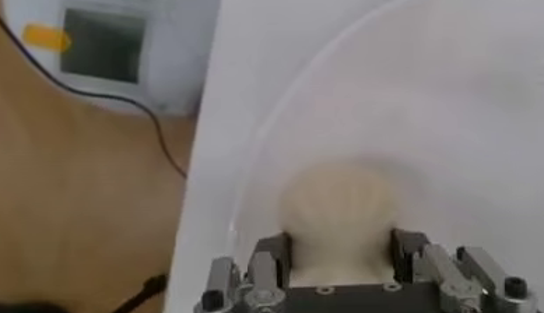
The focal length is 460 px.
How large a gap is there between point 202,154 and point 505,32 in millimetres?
189

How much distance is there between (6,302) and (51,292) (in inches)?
4.34

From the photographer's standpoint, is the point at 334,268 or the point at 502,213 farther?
the point at 502,213

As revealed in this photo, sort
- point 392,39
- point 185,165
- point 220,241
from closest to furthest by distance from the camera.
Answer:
1. point 392,39
2. point 220,241
3. point 185,165

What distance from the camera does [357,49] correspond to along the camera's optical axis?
0.248 metres

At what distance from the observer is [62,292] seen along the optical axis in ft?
3.625

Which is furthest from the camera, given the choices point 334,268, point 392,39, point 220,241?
point 220,241

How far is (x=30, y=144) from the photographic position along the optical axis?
1.134 meters

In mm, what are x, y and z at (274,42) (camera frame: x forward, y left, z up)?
(281, -2, 70)

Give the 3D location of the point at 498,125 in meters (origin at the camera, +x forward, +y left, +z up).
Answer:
(0.251, -0.130, 0.018)

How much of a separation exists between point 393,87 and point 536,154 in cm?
9.0

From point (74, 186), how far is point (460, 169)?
3.347 feet

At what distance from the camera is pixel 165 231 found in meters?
1.063

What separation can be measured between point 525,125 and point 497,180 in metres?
0.036

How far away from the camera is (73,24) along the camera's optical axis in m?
0.856

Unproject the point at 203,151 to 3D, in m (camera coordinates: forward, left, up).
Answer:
(0.286, 0.041, 0.003)

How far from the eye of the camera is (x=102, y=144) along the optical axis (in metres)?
1.099

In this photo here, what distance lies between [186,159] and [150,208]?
0.450 feet

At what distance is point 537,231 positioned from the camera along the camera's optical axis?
249mm

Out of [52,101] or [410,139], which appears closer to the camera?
[410,139]

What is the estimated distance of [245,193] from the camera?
0.259 m

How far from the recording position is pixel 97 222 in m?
1.094

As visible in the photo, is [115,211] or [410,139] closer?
[410,139]
